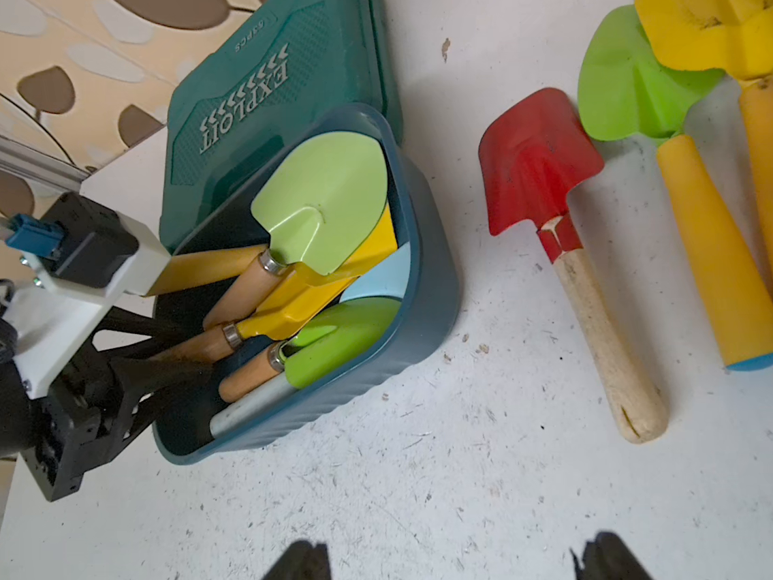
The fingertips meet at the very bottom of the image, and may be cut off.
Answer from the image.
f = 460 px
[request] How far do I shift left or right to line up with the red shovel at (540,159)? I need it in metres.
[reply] 0.051 meters to the right
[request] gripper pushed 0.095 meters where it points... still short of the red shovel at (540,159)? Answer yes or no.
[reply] Yes
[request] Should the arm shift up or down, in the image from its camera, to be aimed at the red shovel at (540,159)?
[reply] Up
